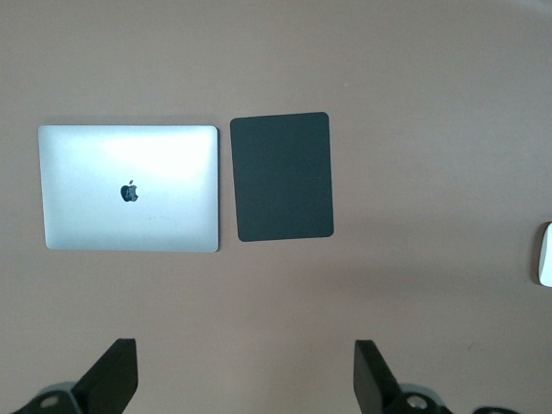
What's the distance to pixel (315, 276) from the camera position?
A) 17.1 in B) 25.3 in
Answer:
B) 25.3 in
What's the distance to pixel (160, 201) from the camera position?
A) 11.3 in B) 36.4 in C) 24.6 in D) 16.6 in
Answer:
C) 24.6 in
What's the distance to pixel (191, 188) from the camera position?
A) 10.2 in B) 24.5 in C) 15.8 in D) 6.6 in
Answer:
B) 24.5 in
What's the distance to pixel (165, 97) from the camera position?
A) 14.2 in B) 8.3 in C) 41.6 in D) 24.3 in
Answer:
D) 24.3 in
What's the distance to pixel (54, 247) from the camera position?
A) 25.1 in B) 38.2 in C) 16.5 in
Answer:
A) 25.1 in
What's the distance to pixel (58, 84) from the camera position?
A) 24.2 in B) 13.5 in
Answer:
A) 24.2 in
